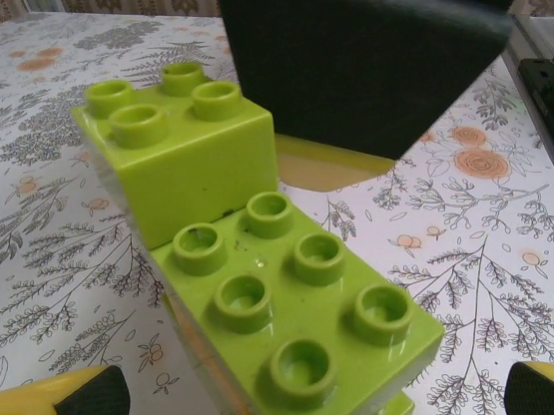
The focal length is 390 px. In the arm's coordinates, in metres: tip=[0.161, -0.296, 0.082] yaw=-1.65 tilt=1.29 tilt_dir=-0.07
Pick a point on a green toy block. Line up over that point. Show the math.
Green toy block: pixel (284, 300)
Spot straight below the gripper: (315, 382)
Error right in the image ≈ -0.005 m
Error up in the image ≈ -0.002 m
Image right, in the arm's axes = (cos(yaw), sin(yaw)) = (cos(-1.65), sin(-1.65)) = (-0.079, -0.997)
Image up, in the arm's axes = (-sin(yaw), cos(yaw)) = (0.997, -0.079)
Move = error right × image right + error up × image up = -0.005 × (-0.079, -0.997) + (-0.002) × (0.997, -0.079) = (-0.002, 0.005) m
Target = tip + move = (0.161, -0.296) + (-0.002, 0.005) = (0.159, -0.291) m
Distance to move = √((-0.002)² + 0.005²) = 0.005 m
Lined up before moving (within 0.02 m)? 0.005 < 0.02, so yes
